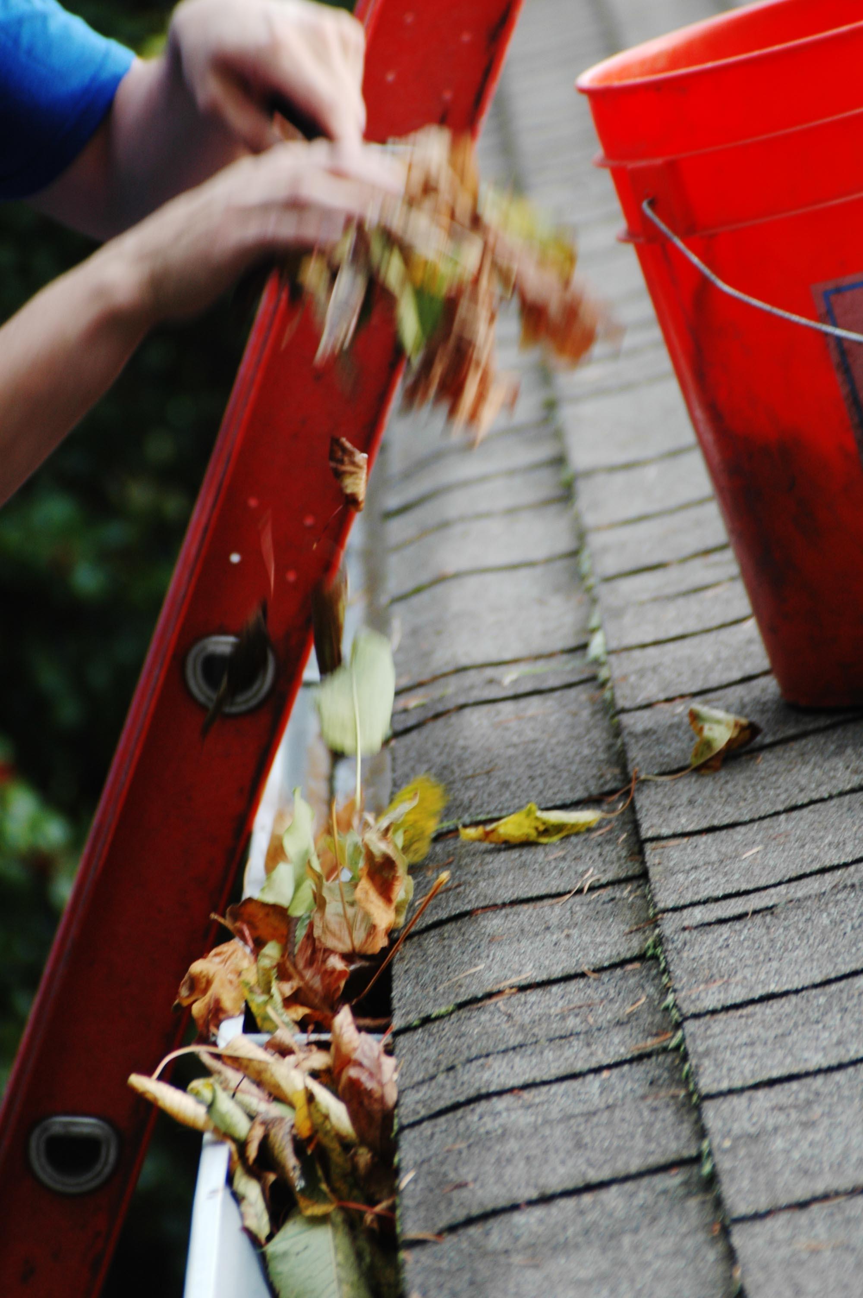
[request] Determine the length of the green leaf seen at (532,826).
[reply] 93 millimetres
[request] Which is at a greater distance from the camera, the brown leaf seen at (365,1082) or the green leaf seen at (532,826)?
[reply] the green leaf
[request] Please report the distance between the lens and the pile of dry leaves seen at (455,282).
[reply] 1011 millimetres
